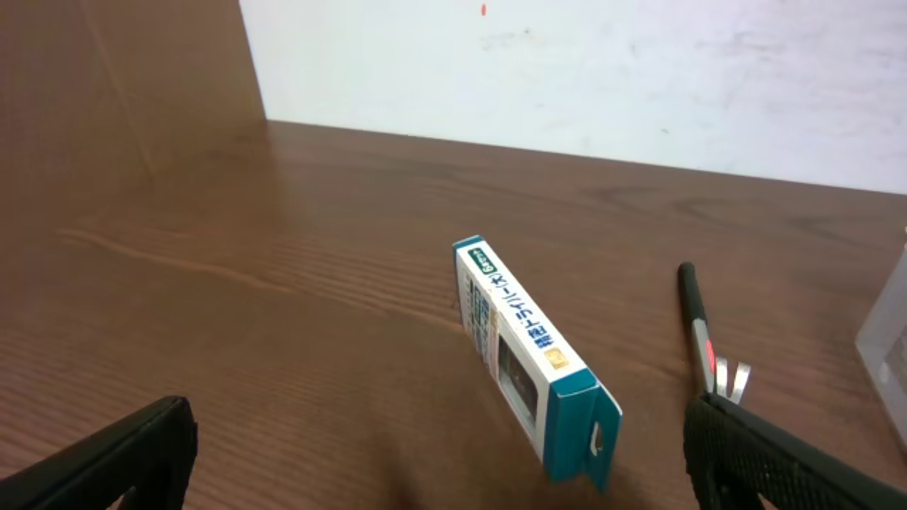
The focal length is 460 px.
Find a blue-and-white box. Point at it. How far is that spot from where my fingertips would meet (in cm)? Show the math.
Where the fingertips would meet: pixel (451, 418), depth ~ 9.5 cm
Blue-and-white box: pixel (532, 356), depth ~ 22.3 cm
Ahead = object depth - fingertip depth = 22.3 - 9.5 = 12.8 cm
Right of the fingertips ~ 3.8 cm
Down from the fingertips ~ 1.5 cm
Straight-line distance = sqrt(ahead**2 + right**2 + down**2) = sqrt(12.8**2 + 3.8**2 + 1.5**2) = 13.4 cm
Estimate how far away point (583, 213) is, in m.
0.483
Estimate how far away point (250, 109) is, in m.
0.694
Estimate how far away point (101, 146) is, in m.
0.493
